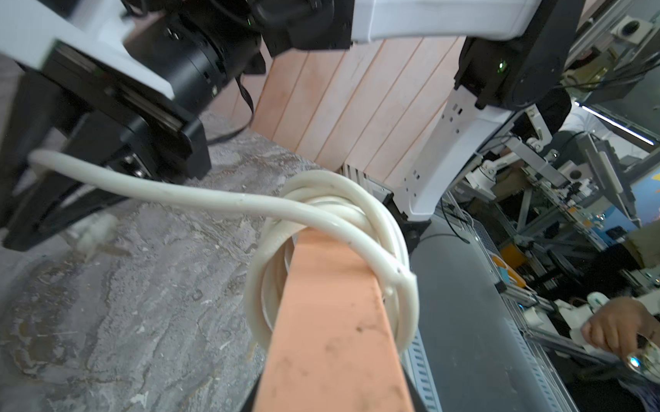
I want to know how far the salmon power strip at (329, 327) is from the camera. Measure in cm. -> Roughly 7.0 cm from the viewpoint.
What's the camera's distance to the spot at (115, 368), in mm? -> It's about 245 mm away.
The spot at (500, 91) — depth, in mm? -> Approximately 288 mm.
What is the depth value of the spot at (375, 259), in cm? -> Estimated at 9.1 cm.
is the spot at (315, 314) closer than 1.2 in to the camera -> no
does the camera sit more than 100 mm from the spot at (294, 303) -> no
